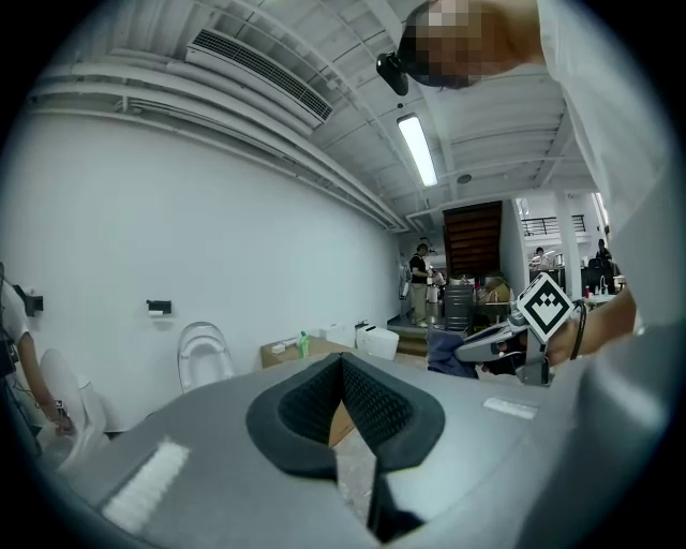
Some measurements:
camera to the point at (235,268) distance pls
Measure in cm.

121.2 cm

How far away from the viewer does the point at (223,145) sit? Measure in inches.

39.8 in

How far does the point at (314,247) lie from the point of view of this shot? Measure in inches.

75.9 in

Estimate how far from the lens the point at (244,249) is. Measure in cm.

128.5 cm

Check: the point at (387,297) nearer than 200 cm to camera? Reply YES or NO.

NO

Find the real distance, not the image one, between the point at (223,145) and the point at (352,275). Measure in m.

2.246 m

